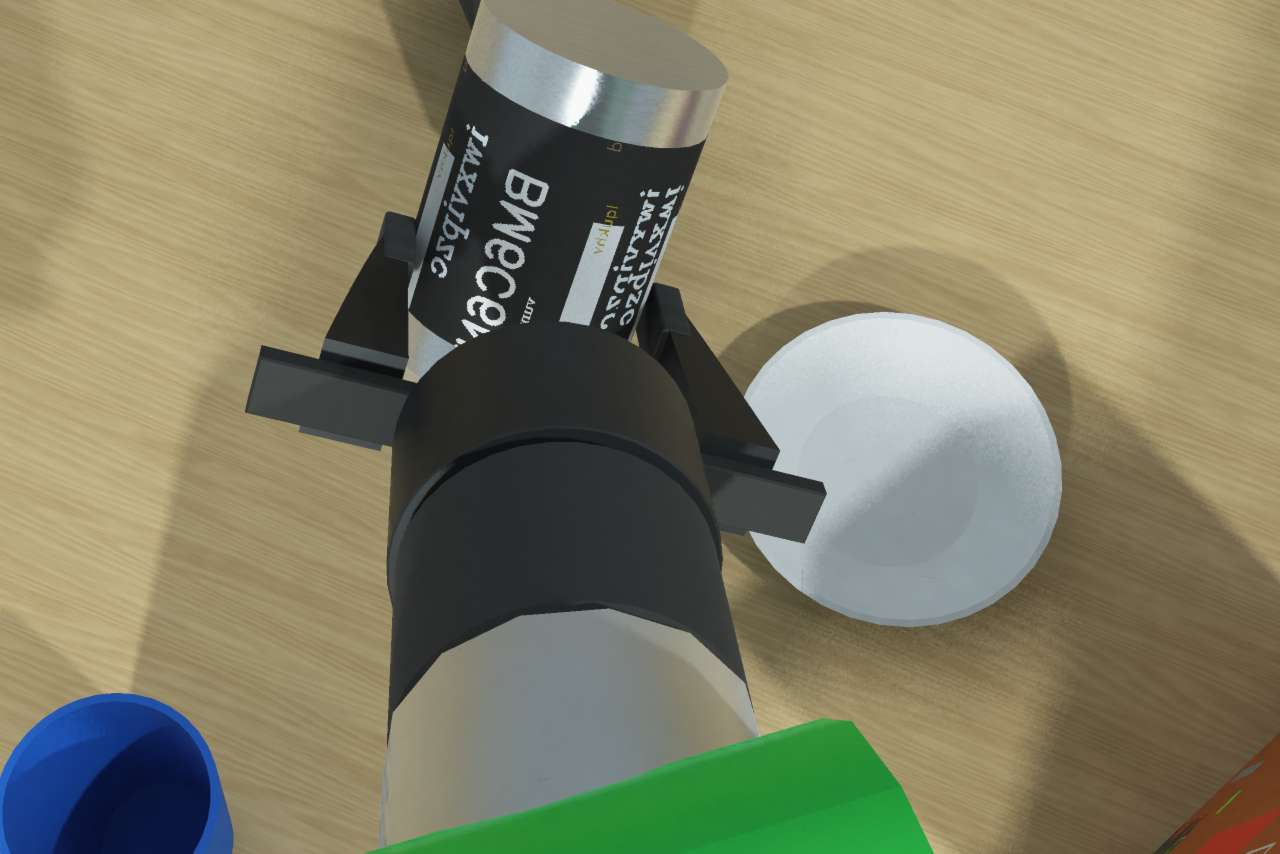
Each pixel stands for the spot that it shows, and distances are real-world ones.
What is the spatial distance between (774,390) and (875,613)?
0.348ft

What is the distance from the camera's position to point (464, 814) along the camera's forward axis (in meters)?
0.25

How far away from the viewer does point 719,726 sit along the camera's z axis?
0.887ft

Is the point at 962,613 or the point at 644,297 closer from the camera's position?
the point at 644,297

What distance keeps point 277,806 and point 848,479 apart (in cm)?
27.3

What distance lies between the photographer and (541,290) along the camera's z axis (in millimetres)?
433

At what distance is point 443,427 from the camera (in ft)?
1.13

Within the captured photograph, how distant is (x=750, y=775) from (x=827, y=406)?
544 mm

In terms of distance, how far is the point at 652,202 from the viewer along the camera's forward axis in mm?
431

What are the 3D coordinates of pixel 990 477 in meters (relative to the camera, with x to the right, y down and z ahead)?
(0.151, 0.022, 0.760)

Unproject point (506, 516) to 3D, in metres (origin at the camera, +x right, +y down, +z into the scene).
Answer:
(-0.023, 0.016, 0.309)

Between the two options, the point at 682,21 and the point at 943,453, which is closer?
the point at 943,453

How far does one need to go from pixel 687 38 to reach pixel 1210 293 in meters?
0.43

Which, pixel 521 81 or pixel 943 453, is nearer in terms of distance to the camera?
pixel 521 81

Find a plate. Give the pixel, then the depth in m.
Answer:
[908, 468], 0.762 m

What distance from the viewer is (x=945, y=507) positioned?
756 mm

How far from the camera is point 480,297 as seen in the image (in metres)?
0.44

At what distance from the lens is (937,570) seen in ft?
2.44
